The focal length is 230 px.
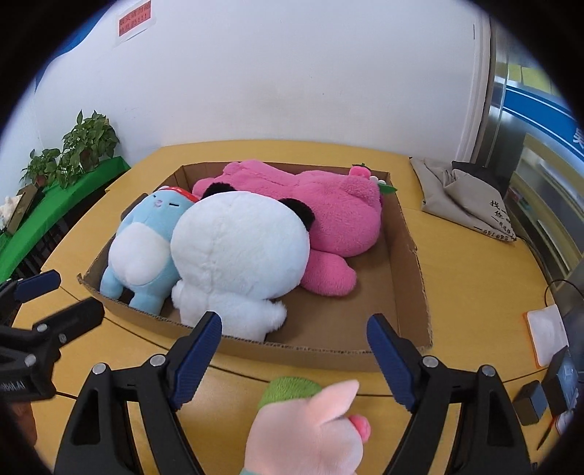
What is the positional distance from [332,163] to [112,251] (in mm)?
584

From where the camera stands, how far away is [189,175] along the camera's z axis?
0.441m

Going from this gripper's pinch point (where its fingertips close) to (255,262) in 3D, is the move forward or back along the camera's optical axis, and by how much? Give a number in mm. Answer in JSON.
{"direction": "forward", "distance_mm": 73}

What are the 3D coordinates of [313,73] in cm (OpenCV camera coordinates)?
(6.6, -60.4, 57.5)

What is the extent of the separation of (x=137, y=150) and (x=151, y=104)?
0.287 meters

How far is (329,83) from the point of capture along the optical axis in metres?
0.591

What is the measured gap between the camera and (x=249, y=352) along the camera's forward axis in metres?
0.210

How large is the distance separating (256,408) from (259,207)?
216 mm

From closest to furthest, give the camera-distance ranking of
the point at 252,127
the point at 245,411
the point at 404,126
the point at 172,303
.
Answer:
the point at 245,411
the point at 172,303
the point at 404,126
the point at 252,127

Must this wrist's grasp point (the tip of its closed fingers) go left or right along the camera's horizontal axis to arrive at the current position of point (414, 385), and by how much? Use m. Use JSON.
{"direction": "right", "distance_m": 0.042}

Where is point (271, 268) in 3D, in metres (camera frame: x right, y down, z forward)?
(-0.021, 0.014, 0.208)

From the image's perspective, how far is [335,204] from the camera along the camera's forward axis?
0.892ft

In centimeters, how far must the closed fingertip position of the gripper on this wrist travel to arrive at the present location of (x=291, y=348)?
6.4

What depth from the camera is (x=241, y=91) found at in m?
0.654

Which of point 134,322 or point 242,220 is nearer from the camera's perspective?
point 242,220

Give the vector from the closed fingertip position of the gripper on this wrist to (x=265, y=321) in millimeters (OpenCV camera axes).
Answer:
(-29, 32, 91)

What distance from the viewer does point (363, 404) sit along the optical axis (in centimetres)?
20.0

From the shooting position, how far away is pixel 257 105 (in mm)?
689

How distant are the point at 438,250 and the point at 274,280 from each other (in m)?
0.332

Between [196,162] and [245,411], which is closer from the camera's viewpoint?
[245,411]

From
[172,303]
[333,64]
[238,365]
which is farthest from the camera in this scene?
[333,64]

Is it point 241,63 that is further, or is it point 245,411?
point 241,63

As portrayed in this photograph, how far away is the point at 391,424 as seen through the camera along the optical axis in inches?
7.01

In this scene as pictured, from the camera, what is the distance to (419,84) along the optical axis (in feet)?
1.677

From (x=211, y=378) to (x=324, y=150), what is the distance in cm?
70.9

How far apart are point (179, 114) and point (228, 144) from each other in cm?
29.9

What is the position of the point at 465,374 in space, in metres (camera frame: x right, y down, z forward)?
(0.069, 0.048, 0.060)
